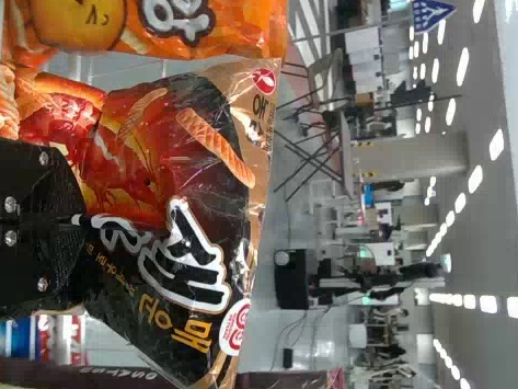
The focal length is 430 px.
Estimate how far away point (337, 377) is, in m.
0.251
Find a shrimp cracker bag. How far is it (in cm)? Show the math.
Pixel: (171, 8)
Endpoints: (6, 12), (286, 12)
Size in pixels = 286 - 6 = 280 px
Physical size ≈ 21.1 cm
Depth = focal length * physical size / size in pixels = 430 * 21.1 / 280 = 32.4 cm
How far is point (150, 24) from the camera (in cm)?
31.0
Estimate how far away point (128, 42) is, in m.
0.315
